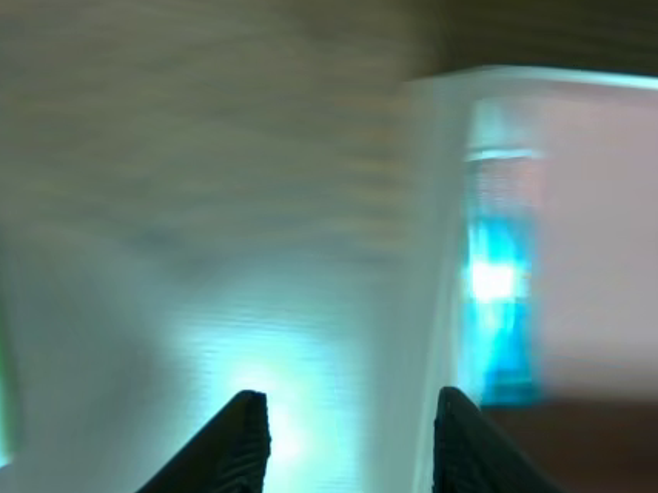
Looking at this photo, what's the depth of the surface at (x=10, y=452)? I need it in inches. Roughly 9.4 inches.
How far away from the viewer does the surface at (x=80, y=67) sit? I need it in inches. 7.7 inches from the camera.
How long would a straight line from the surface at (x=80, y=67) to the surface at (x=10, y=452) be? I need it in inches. It comes to 7.1 inches.
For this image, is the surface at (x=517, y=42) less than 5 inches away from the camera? Nope
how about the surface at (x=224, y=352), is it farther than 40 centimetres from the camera Nope
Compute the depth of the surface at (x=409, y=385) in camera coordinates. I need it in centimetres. I'd say 24.3 centimetres.
